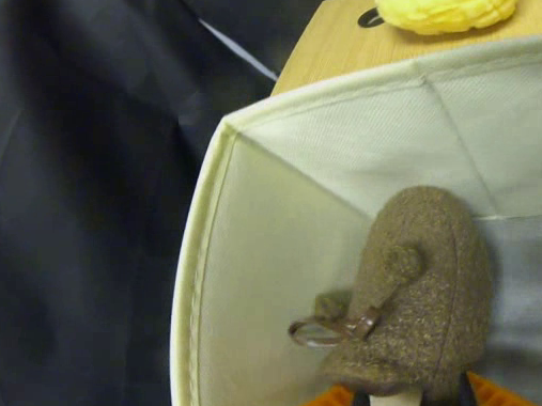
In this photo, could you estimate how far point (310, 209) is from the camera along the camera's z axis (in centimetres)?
18.9

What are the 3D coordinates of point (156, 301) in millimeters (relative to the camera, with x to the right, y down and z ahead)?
(-260, 223, 701)

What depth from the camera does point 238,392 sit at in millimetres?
135

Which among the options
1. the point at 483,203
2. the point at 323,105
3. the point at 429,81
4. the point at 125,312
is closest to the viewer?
the point at 429,81

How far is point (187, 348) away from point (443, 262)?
0.119 metres

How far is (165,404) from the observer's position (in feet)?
2.123

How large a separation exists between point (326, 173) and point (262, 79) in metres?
0.793

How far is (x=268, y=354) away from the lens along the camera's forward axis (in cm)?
15.0

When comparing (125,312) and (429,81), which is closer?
(429,81)

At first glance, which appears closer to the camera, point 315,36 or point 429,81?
point 429,81

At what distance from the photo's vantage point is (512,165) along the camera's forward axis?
0.447 feet

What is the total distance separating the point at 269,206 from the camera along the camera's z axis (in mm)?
171

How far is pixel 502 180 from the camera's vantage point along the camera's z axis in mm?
151

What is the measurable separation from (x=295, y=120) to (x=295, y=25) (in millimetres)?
757

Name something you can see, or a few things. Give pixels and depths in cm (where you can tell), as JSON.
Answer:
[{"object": "buckle", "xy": [325, 329]}, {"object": "storage box", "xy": [251, 264], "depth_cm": 15.8}]

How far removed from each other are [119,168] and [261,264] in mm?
626

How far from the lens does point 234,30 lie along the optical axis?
31.34 inches

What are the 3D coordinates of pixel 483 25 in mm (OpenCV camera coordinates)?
(183, -213, 259)
